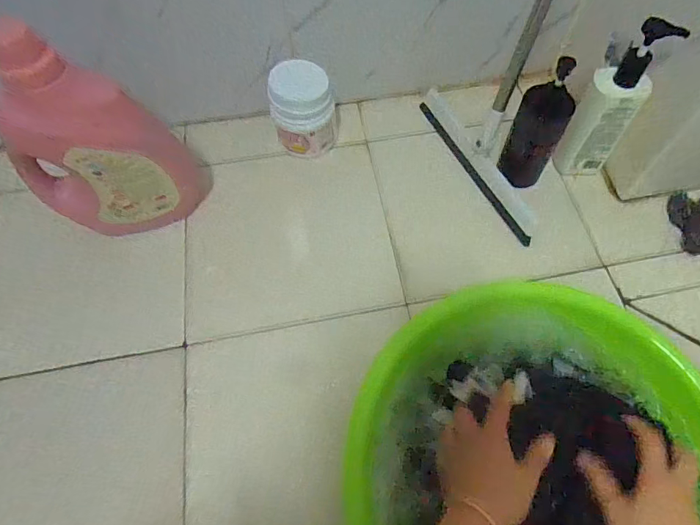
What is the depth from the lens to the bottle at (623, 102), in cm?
60.2
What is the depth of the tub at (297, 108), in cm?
65.0
